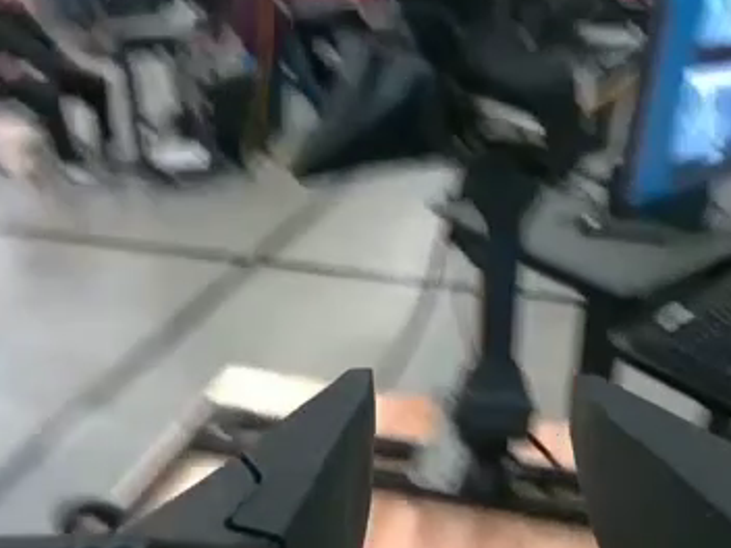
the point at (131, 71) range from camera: 4.49 m
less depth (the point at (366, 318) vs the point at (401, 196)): the point at (366, 318)
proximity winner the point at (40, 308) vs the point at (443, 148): the point at (443, 148)
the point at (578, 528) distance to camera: 0.74 m
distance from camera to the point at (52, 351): 2.85 m
